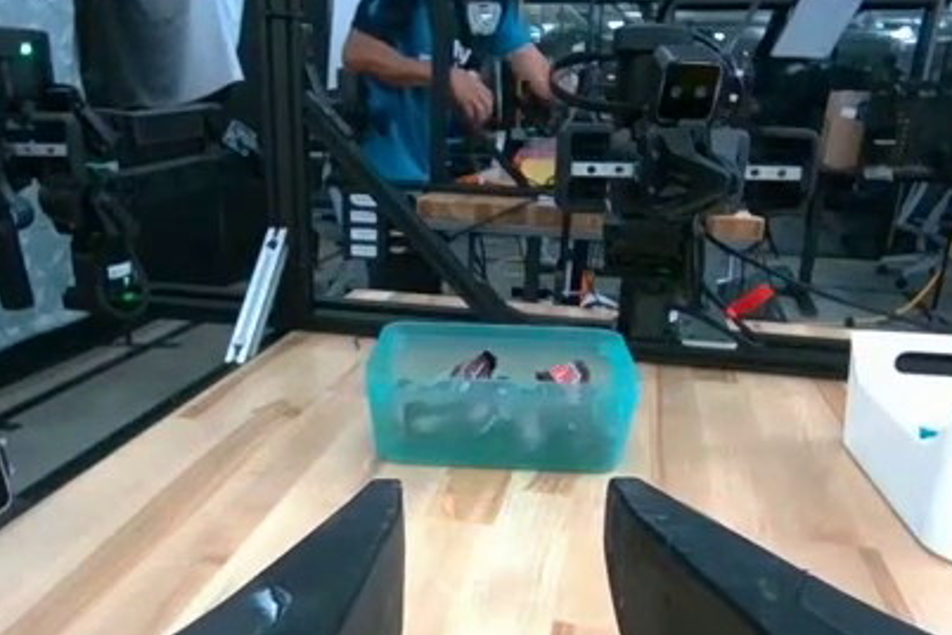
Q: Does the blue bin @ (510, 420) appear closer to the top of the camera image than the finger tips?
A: Yes.
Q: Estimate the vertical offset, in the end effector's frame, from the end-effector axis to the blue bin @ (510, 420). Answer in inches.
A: You'd move 5.5 in down.
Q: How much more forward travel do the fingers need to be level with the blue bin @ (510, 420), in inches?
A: 14.6 in from the fingertips.
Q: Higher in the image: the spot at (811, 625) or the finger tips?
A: The finger tips are higher in the image.
